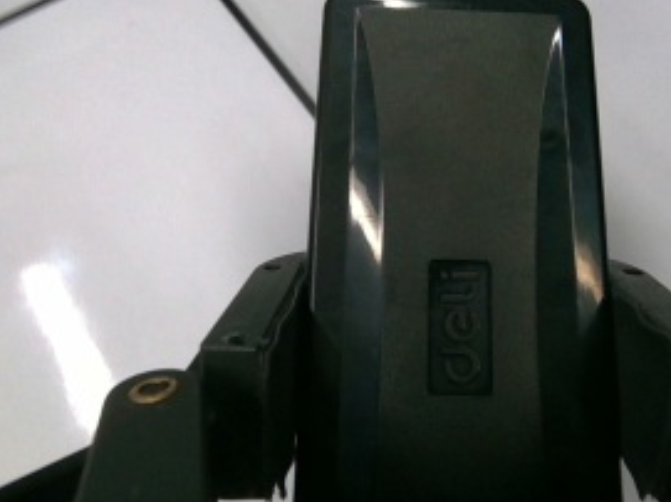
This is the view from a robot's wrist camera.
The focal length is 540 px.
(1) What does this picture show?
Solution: It shows a close view of a black deli-branded object between the fingers of a gripper, above a pale tiled surface.
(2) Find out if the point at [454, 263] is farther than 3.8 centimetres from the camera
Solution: Yes.
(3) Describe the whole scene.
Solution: A long black object with shiny sides and the word "deli" on its top sits between two dark gripper fingers. Below it is a pale, shiny tiled surface with dark lines between the tiles and a bright patch of reflected light on the left.
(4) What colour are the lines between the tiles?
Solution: Dark grey or black
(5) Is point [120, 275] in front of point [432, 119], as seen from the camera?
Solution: No.
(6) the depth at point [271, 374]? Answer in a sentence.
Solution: From where the picture was taken, point [271, 374] is about 6.5 centimetres away.
